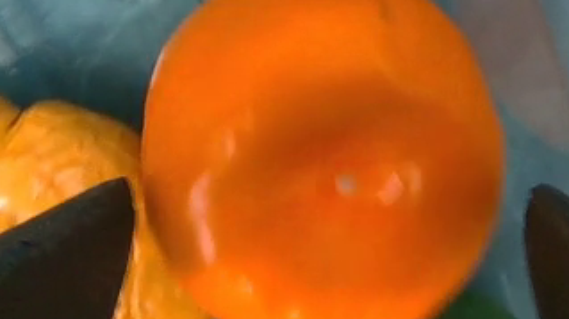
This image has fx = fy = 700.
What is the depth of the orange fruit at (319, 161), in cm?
14.4
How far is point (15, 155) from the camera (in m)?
0.158
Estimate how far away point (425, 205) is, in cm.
13.9
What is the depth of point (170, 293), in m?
0.171
